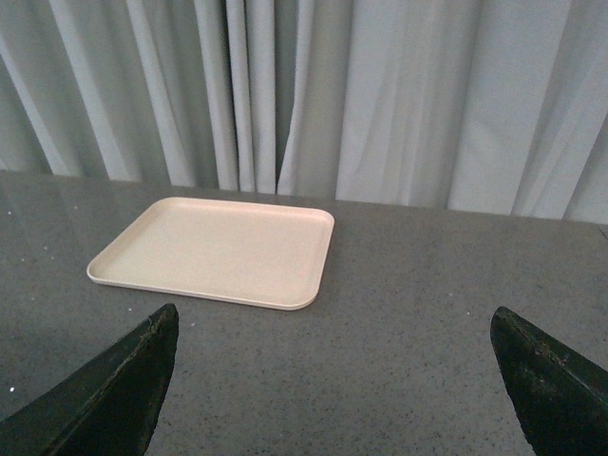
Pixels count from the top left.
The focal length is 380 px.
Distance between the surface at [231, 419] and the surface at [370, 153] please
I need it in inches. Leave out the unit.
17.3

Estimate depth: the surface at [370, 153]. I need it in inches. Leave out the unit.
24.0

Depth of the surface at [63, 275] from the viewer? I need it in inches. Leave out the unit.
19.7

In this picture, how far from the camera is the surface at [231, 419]? I need it in inches. Leave out the unit.
13.0

Under 2 in from the camera, the surface at [90, 378]? True or false?
false

